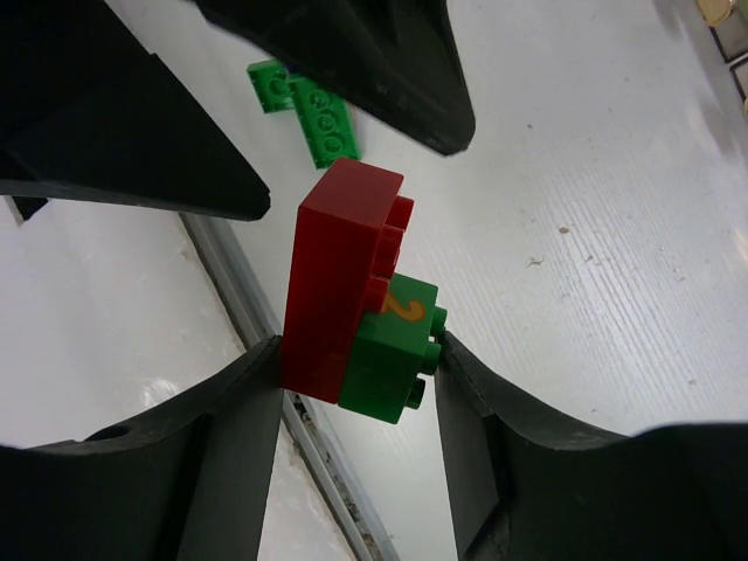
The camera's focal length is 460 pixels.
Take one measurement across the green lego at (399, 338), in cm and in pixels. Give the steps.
Real size ≈ 4.3 cm
Opposite edges: (375, 418), (417, 280)
Size in pixels = √((417 - 375)² + (418 - 280)²) = 144 px
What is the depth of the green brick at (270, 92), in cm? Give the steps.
Real size ≈ 3.4 cm
Opposite edges: (264, 61), (275, 111)
Size in pixels = √((275 - 264)² + (111 - 61)²) = 51 px
Depth = focal length · real size / size in pixels = 460 · 3.4 / 51 = 30.7 cm
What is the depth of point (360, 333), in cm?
12.2
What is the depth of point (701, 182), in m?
0.283
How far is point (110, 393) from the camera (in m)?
0.374
